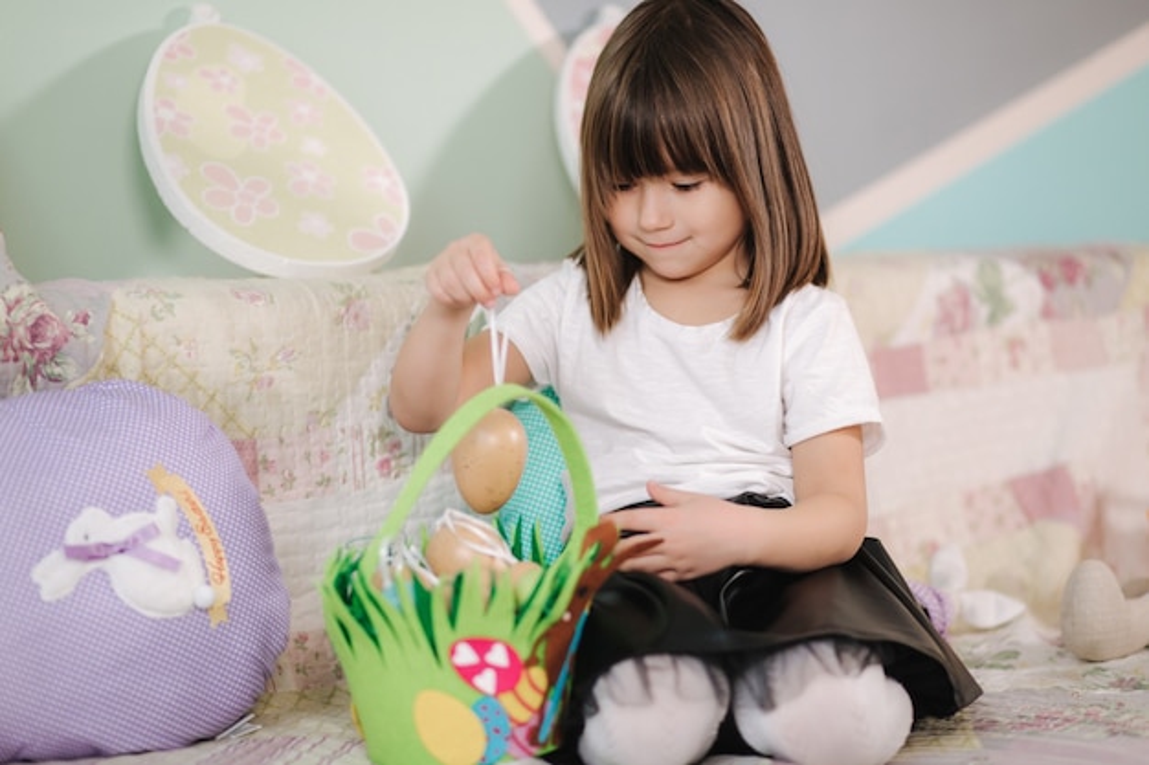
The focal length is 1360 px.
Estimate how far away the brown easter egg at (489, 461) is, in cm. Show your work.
Opposite edges: (492, 410), (491, 514)
Actual size ≈ 8.0 cm
Size in pixels = √((492 - 491)² + (514 - 410)²) = 104 px
Distance = focal length × actual size / size in pixels = 1360 × 8.0 / 104 = 104.6 cm
